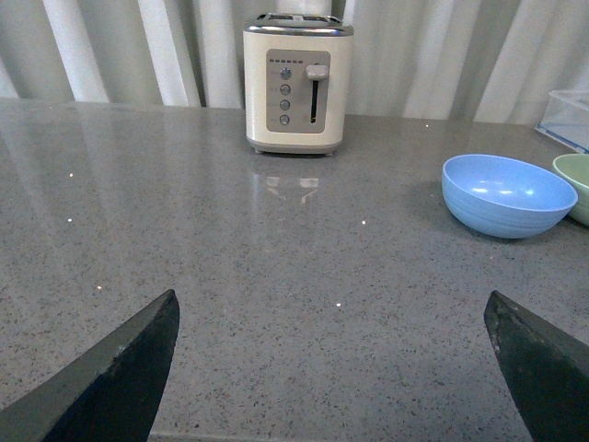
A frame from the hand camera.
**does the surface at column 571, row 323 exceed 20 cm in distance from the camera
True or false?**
true

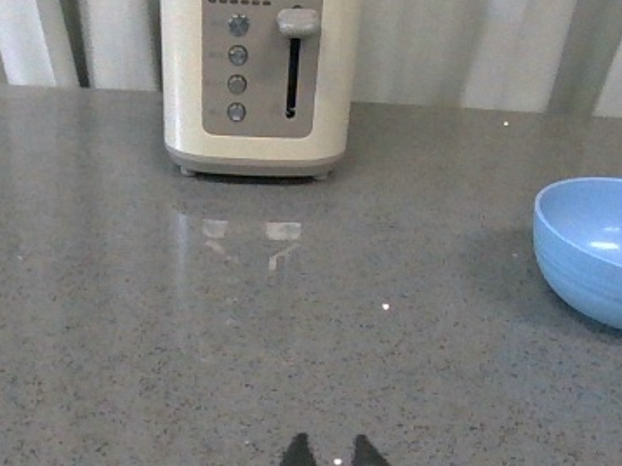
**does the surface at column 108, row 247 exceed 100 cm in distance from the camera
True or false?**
false

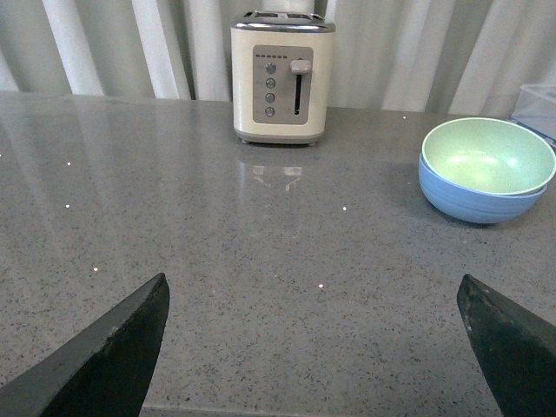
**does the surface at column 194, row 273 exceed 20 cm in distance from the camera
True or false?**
true

